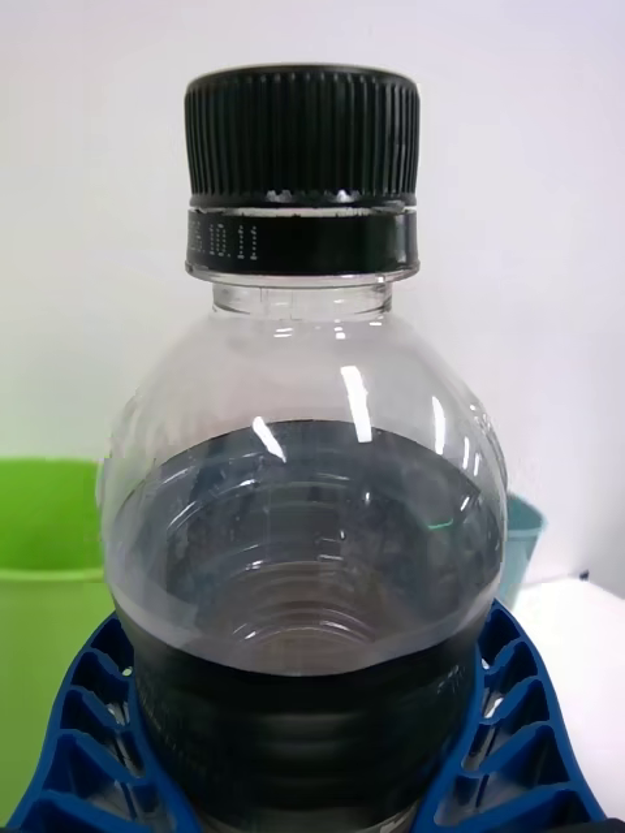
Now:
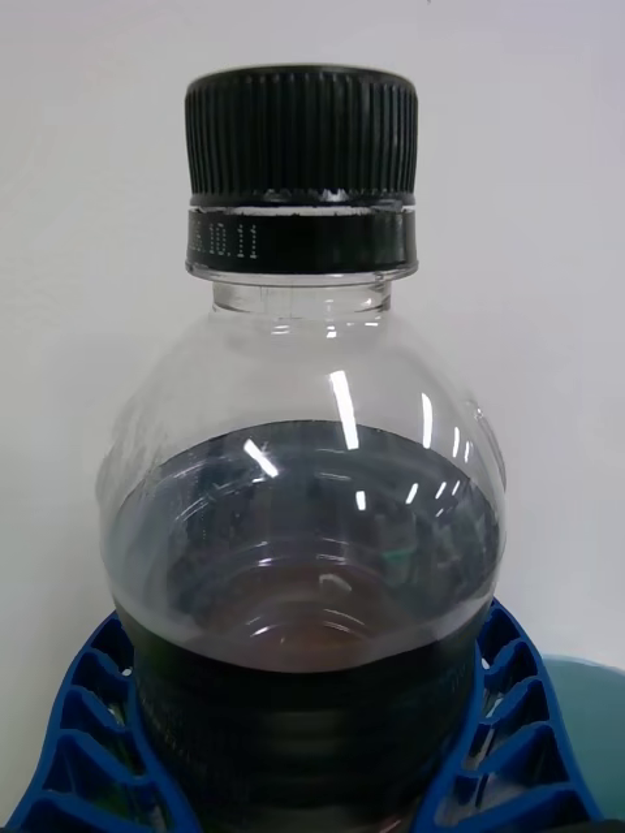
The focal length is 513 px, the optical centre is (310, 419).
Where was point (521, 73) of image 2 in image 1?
[430, 117]
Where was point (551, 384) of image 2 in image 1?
[438, 294]
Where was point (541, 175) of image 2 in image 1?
[438, 172]
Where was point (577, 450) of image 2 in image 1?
[454, 341]
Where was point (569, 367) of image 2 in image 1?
[450, 286]
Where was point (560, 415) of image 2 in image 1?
[443, 315]
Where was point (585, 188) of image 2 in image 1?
[464, 183]
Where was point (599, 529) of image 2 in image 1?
[469, 399]
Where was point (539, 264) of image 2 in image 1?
[434, 222]
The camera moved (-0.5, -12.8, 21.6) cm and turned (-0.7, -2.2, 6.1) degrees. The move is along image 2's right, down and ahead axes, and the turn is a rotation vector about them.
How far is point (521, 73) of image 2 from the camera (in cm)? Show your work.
In image 1: (430, 117)
Lens distortion: small
Corrected for the turn = (430, 117) rotated by (0.7, 2.2, -6.1) degrees = (418, 94)
Shift in x = 418 − 521 = -103 px
Pixels from centre = 418 − 310 = 108 px
Depth = (focal length × move right − pixels from centre × move ahead) ÷ shift = (513 × (-0.5) − 108 × 21.6) ÷ (-103) = (-256.5 − 2332.8) ÷ (-103) = -2589.3 ÷ (-103) = 25.1 cm
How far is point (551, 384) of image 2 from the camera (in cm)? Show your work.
In image 1: (438, 294)
Lens distortion: small
Corrected for the turn = (438, 294) rotated by (0.7, 2.2, -6.1) degrees = (445, 272)
Shift in y = 272 − 384 = -112 px
Pixels from centre = 272 − 419 = -147 px
Depth = (focal length × move down − pixels from centre × move ahead) ÷ shift = (513 × (-12.8) − (-147) × 21.6) ÷ (-112) = (-6566.4 − (-3175.2)) ÷ (-112) = -3391.2 ÷ (-112) = 30.3 cm
